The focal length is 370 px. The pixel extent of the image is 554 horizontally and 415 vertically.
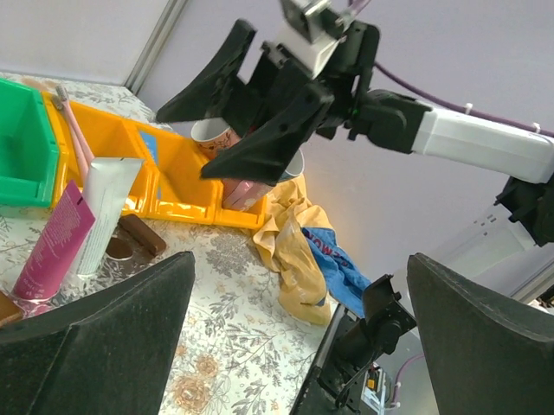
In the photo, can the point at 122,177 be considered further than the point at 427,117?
No

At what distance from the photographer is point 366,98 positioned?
0.40 metres

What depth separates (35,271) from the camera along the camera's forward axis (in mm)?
305

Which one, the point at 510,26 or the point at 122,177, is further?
the point at 510,26

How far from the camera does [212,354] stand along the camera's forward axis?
1.500ft

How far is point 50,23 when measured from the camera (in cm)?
70.5

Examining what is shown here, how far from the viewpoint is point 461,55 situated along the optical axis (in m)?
0.72

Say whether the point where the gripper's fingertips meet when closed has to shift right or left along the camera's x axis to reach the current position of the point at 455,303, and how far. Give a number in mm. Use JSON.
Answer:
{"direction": "right", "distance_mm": 40}

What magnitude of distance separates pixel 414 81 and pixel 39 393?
2.711 ft

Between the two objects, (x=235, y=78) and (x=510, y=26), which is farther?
(x=510, y=26)

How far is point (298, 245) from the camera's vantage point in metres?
0.69

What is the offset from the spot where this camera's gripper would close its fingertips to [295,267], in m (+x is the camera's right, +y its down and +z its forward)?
(0.025, 0.088, 0.519)

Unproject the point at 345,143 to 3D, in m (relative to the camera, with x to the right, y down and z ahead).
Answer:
(0.160, -0.148, 0.849)

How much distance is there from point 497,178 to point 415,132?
0.48 meters

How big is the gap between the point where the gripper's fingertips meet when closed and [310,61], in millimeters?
234

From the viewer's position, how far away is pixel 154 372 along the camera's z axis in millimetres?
114

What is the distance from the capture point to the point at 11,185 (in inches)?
16.78

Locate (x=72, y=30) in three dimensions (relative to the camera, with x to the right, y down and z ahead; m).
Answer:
(-0.393, -0.342, 0.748)

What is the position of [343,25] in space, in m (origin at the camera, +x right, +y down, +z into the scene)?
(0.056, -0.153, 0.309)

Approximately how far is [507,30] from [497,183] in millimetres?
305

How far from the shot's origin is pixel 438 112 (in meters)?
0.40

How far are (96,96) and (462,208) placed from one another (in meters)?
0.82

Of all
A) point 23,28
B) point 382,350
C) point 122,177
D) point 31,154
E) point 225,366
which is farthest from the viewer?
point 23,28

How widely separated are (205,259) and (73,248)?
30.9cm

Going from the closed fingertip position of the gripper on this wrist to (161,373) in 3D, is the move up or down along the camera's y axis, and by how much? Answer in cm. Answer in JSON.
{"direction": "down", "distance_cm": 3.2}

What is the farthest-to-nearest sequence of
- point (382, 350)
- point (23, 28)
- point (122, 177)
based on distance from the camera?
point (23, 28), point (382, 350), point (122, 177)

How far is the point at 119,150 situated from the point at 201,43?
1.461ft
